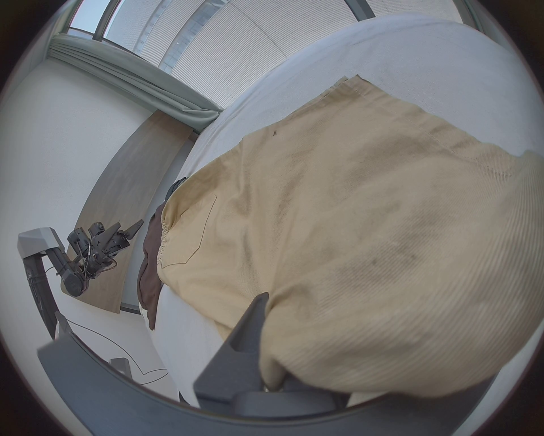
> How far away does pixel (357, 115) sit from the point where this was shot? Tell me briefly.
It's about 0.134 m away.
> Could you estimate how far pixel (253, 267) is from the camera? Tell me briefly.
It's about 0.136 m away.
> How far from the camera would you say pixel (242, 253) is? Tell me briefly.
0.146 m, roughly.
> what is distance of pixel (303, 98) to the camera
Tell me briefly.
Its depth is about 0.208 m.
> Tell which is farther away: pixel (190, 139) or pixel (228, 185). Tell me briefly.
Pixel (190, 139) lies farther out.
